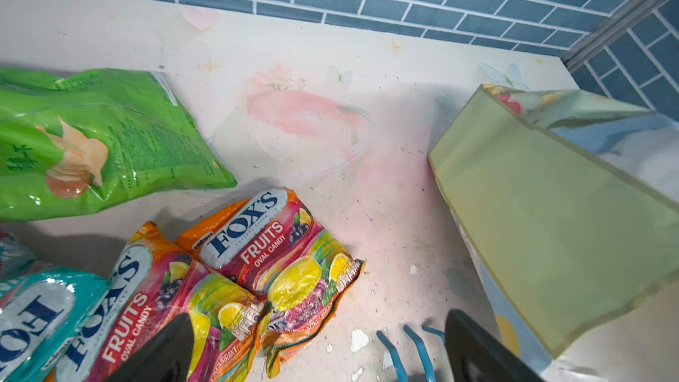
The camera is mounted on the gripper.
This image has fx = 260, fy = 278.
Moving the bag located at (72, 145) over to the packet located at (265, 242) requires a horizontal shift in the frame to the right.
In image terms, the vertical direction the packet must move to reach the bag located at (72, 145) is up.
